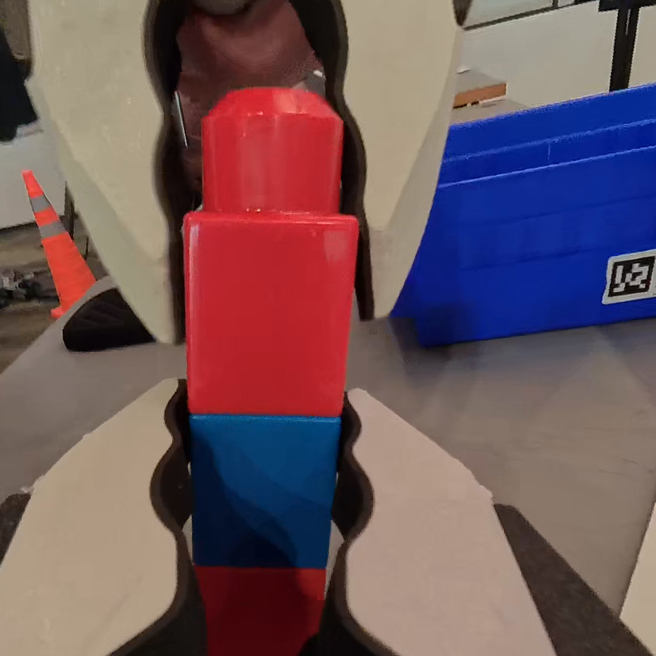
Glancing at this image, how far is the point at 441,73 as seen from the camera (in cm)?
12.1

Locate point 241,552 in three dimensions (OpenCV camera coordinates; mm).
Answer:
(-20, 51, 116)

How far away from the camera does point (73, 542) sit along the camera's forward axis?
73 millimetres

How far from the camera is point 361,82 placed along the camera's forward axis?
11.9cm

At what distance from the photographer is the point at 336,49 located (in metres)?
0.122

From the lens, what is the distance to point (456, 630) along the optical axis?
2.64 inches

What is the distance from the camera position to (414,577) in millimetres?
74

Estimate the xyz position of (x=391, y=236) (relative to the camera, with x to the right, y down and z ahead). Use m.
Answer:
(0.012, -0.016, 0.120)

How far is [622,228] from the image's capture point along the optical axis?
34.9 centimetres

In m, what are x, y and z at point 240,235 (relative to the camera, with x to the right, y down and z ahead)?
(-0.016, -0.015, 0.102)

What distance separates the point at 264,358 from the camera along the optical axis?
0.107 metres

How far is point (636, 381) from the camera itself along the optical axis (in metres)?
0.319
